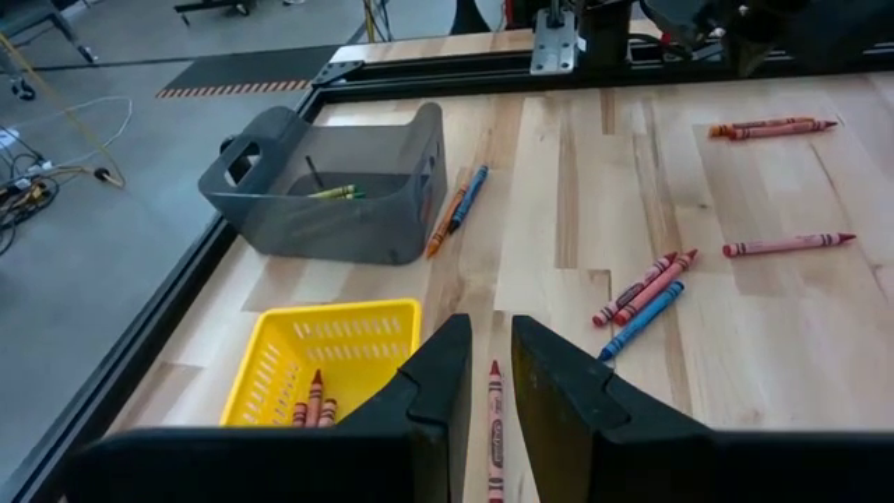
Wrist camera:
Give me the in-plane correction for aiming the gripper at the yellow bin at pixel (324, 359). Use cm. No need to be exact. Use signs: + is right and up. Answer: -10, -13
What distance is the single red crayon at pixel (492, 428) from the robot's fingertips? Use cm. No need to be exact. Answer: 20
What's the approach distance from the fingertips to the yellow bin at pixel (324, 359)? Use cm. No need to be exact. Answer: 19
